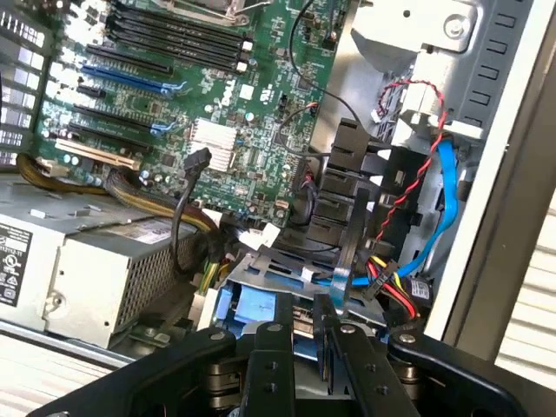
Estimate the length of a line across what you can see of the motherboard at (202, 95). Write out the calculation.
Actual size ≈ 28.6 cm
Opposite edges: (51, 64), (315, 118)
Size in pixels = √((315 - 51)² + (118 - 64)²) = 269 px
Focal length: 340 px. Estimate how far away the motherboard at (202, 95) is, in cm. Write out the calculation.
Depth = focal length × actual size / size in pixels = 340 × 28.6 / 269 = 36.1 cm
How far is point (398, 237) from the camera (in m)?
0.259
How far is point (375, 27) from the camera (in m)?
0.254
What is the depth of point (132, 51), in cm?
35.0
